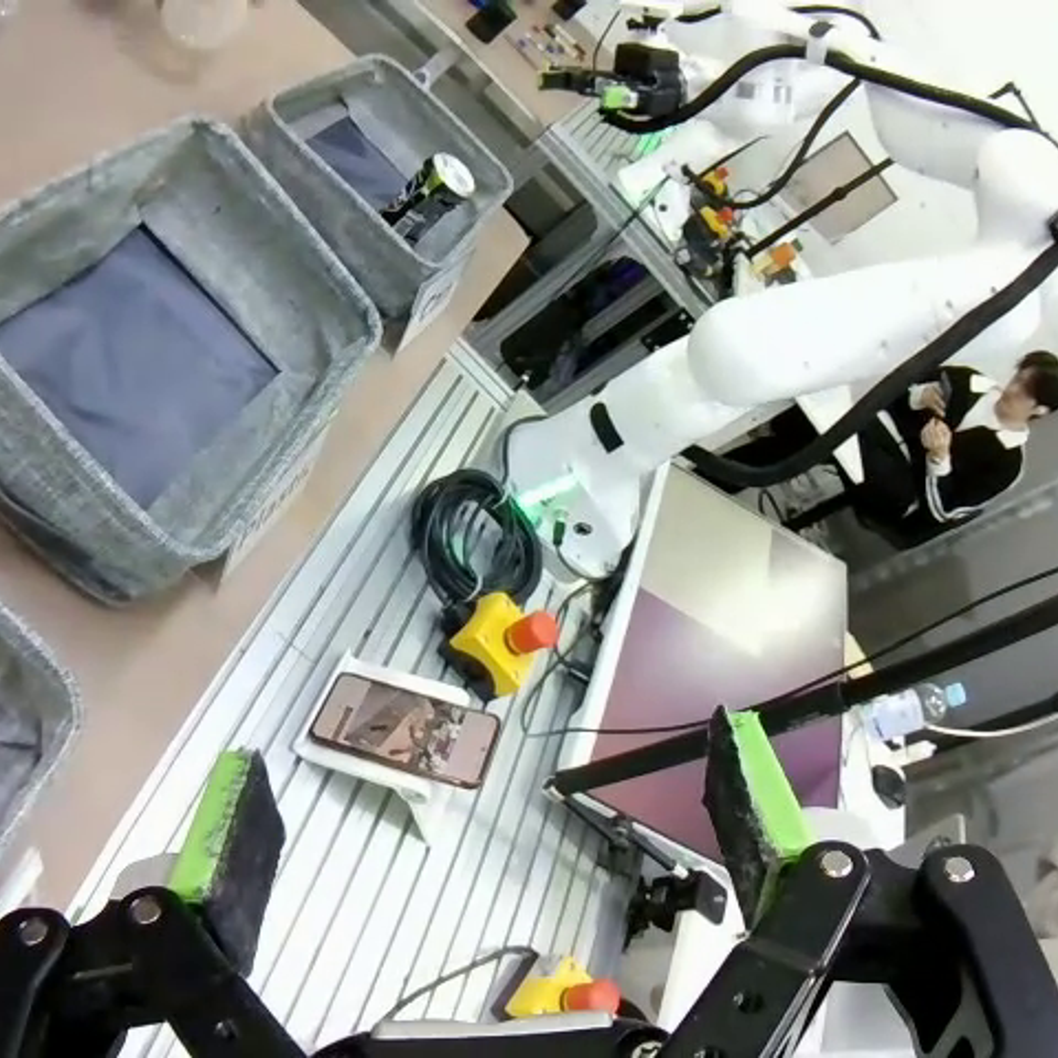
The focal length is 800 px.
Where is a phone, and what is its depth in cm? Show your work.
Pixel: (393, 726)
Opposite edges: (323, 706), (493, 755)
Size in the image = √((493 − 323)² + (755 − 706)²) = 177 px
Physical size ≈ 14.7 cm
Depth = focal length × physical size ÷ size in the image = 800 × 14.7 ÷ 177 = 66.4 cm
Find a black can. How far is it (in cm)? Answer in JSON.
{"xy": [441, 181], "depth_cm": 68.1}
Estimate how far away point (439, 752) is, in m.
0.630
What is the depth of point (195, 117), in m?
0.488
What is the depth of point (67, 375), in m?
0.467
